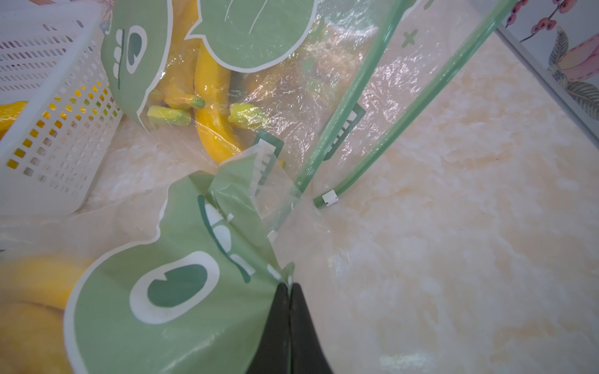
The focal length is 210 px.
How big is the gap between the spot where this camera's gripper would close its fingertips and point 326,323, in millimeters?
117

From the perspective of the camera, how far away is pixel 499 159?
228mm

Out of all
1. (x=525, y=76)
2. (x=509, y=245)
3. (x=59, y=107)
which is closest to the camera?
(x=509, y=245)

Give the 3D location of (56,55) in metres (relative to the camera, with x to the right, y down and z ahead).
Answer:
(-0.348, -0.169, 0.307)

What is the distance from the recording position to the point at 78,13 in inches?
10.41

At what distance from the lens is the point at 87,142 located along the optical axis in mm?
260

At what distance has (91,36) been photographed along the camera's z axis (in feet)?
0.79

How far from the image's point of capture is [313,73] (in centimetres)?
18.2

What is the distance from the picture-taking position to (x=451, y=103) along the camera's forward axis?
26.6 centimetres

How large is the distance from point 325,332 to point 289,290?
12.9 centimetres

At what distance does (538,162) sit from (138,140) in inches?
19.20

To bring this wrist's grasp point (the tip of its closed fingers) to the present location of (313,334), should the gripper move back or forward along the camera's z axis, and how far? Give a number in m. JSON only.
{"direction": "back", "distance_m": 0.028}

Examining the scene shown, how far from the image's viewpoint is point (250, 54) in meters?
0.17

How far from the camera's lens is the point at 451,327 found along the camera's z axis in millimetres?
174

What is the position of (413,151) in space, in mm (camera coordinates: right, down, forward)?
(141, -30, 244)

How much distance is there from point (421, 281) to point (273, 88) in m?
0.21

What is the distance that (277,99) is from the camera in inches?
7.56

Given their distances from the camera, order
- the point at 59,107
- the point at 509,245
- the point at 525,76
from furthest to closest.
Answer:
the point at 525,76 > the point at 59,107 > the point at 509,245

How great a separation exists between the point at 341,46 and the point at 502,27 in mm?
407

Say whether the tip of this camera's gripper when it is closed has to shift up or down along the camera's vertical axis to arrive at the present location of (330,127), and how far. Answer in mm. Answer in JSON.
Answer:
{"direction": "up", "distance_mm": 92}

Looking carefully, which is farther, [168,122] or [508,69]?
[508,69]

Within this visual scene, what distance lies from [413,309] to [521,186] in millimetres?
166

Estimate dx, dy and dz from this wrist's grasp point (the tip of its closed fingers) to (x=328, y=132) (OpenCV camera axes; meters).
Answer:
(0.031, -0.088, 0.085)

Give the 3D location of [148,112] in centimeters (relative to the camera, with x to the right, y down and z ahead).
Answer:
(-14.6, -6.2, 21.2)

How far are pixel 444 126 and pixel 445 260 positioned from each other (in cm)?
14.9

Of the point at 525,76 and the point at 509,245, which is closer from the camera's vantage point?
the point at 509,245
